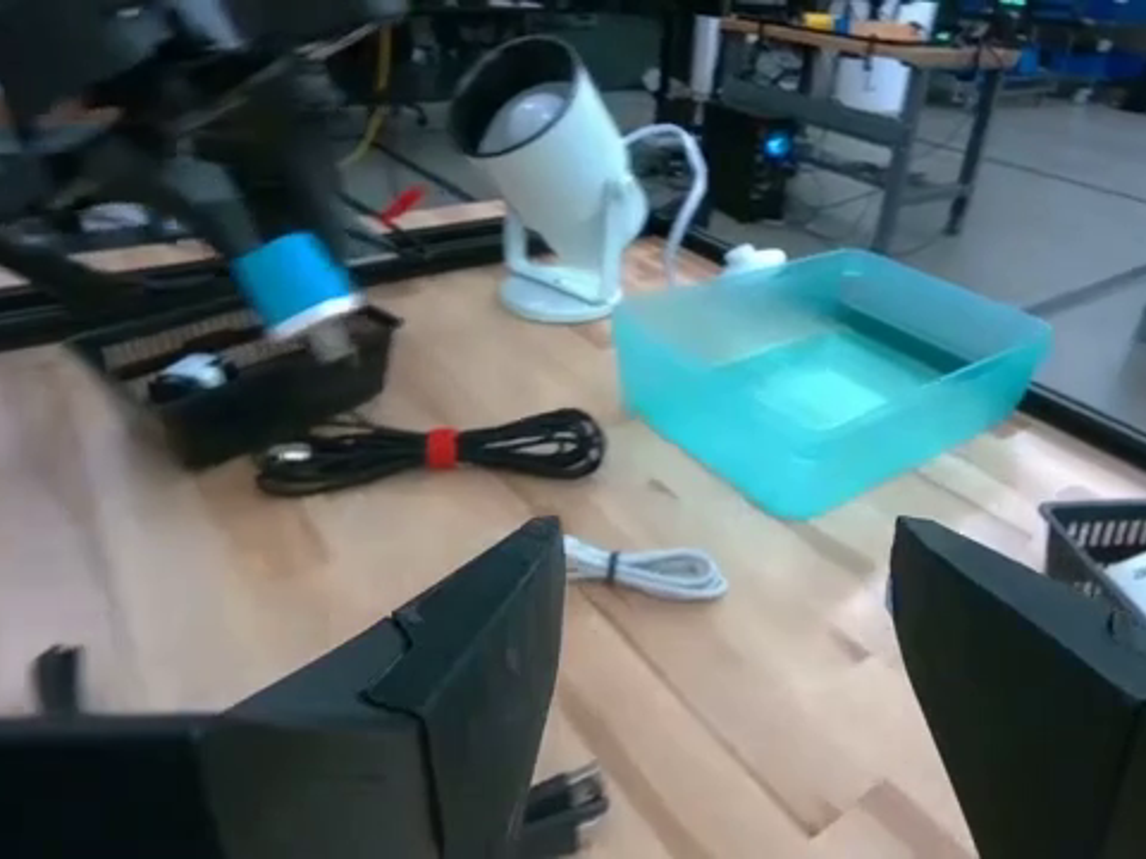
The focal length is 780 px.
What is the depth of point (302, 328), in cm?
32.4
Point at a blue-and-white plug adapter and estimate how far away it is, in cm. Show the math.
Pixel: (294, 282)
Edges: (263, 325), (347, 271)
Span in pixels = sqrt((347 - 263)^2 + (325 - 271)^2) = 100 px
Physical span: about 4.1 cm
Depth = focal length * physical span / span in pixels = 780 * 4.1 / 100 = 32.0 cm
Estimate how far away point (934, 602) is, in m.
0.09
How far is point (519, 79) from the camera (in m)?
0.58
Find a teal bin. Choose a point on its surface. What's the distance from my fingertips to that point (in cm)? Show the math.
Where the fingertips would meet: pixel (743, 561), depth: about 10.9 cm
Teal bin: pixel (820, 368), depth: about 59.4 cm
Forward = object depth - fingertip depth = 59.4 - 10.9 = 48.5 cm
Right of the fingertips: about 10.5 cm
Down from the fingertips: about -6.4 cm
Total distance = sqrt(forward^2 + right^2 + down^2) = sqrt(48.5^2 + 10.5^2 + (-6.4)^2) = 50.0 cm
